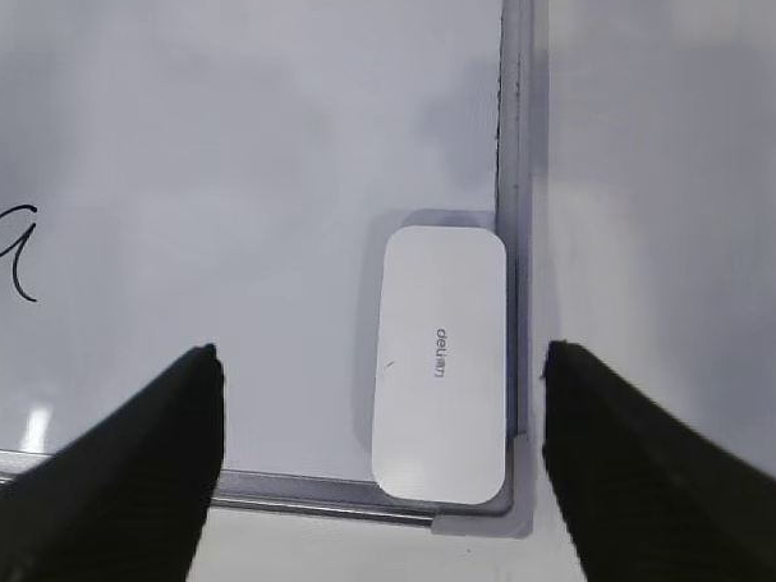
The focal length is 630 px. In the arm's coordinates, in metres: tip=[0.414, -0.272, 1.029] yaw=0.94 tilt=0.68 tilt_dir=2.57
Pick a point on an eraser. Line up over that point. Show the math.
Eraser: at (439, 363)
Where the gripper would land: (392, 401)
Error right in the picture ≈ 0.022 m
Error up in the picture ≈ 0.017 m
Picture right, in the arm's axes = (cos(yaw), sin(yaw)) = (cos(0.94), sin(0.94)) = (0.590, 0.808)
Picture up, in the arm's axes = (-sin(yaw), cos(yaw)) = (-0.808, 0.590)
Move = error right · picture right + error up · picture up = 0.022 · (0.590, 0.808) + 0.017 · (-0.808, 0.590) = (-0.001, 0.028) m
Target = tip + move = (0.414, -0.272) + (-0.001, 0.028) = (0.413, -0.244) m
Distance to move = √((-0.001)² + 0.028²) = 0.028 m
Lined up already (within 0.02 m)? 0.028 ≥ 0.02, so no
